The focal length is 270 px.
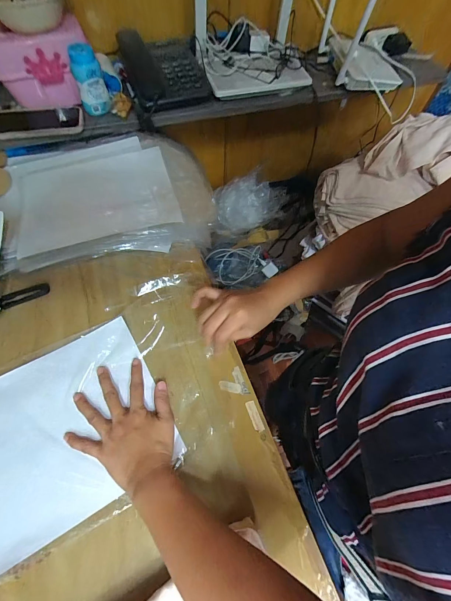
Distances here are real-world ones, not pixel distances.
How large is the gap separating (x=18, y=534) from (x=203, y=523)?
0.671 ft

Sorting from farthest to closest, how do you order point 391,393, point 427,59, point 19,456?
point 427,59, point 19,456, point 391,393

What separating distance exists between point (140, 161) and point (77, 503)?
20.88 inches

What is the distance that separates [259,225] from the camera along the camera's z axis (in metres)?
0.745

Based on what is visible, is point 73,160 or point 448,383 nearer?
point 448,383

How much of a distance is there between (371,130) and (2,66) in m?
1.061

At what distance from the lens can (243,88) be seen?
577mm

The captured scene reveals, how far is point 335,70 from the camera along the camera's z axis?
2.098 feet

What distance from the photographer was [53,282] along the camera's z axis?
1.420 feet

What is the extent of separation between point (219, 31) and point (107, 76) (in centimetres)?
28.3

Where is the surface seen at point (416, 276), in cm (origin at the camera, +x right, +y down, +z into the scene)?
(13.4, -1.7, 19.2)

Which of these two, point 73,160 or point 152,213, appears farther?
point 73,160

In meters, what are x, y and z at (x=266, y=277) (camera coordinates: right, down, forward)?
(0.129, -0.073, 0.845)

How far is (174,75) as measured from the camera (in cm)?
55.9

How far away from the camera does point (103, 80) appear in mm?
516

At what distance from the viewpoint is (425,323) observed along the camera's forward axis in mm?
176

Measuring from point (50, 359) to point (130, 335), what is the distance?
0.109m

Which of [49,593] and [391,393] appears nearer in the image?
[391,393]

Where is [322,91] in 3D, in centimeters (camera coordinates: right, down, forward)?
(22.4, -48.1, 62.7)

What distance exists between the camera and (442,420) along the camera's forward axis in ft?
0.510

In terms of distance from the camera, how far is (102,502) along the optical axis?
296 millimetres

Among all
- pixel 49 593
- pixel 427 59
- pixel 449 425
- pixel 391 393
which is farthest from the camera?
pixel 427 59

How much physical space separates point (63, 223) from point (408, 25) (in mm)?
995
